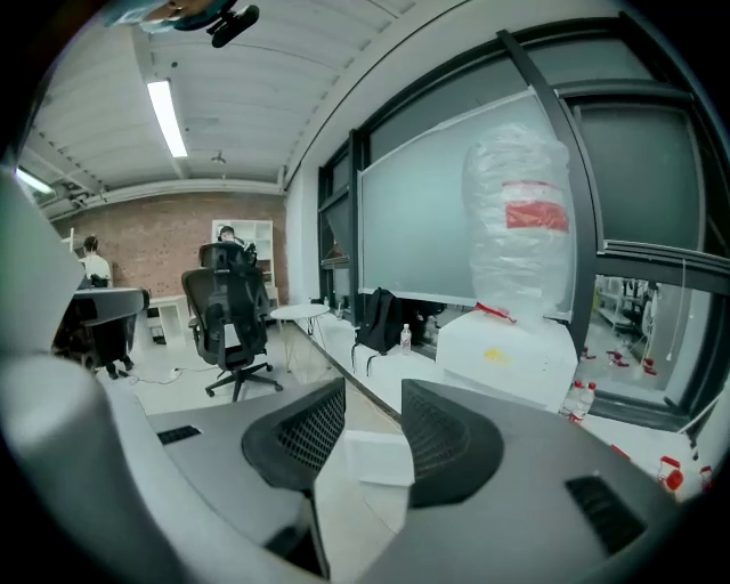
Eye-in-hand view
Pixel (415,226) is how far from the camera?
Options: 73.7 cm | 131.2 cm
131.2 cm
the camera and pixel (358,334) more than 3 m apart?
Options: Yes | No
No
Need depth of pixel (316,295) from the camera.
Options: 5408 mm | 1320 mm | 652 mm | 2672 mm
2672 mm
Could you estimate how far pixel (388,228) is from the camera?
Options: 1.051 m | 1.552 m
1.552 m
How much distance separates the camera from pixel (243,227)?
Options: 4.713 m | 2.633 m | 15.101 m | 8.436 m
2.633 m
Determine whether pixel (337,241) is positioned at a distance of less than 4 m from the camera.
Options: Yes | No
Yes
